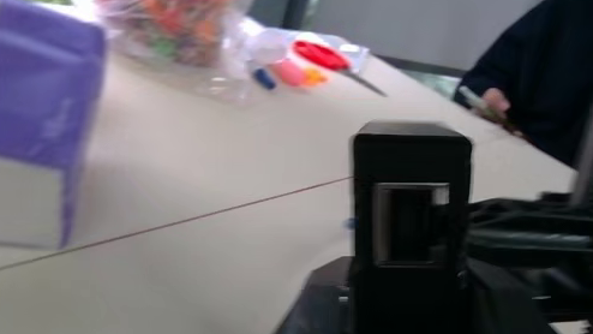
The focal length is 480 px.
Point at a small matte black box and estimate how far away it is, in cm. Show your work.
Position in the image: (409, 281)
Edges: (351, 283), (457, 284)
Size in pixels = sqrt((457 - 351)**2 + (284 - 283)**2) = 106 px
True size ~ 1.9 cm
Distance = focal length * true size / size in pixels = 480 * 1.9 / 106 = 8.6 cm
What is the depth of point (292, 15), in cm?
94.1
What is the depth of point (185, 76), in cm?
43.5
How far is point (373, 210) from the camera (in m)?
0.09
